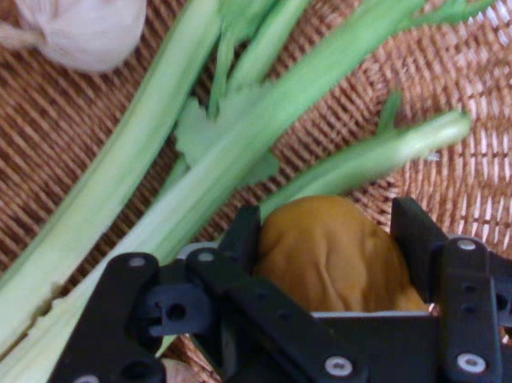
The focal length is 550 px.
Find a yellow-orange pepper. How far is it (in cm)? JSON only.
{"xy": [323, 252], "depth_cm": 16.2}
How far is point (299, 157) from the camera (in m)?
0.235
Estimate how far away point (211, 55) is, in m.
0.221
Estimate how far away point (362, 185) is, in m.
0.227
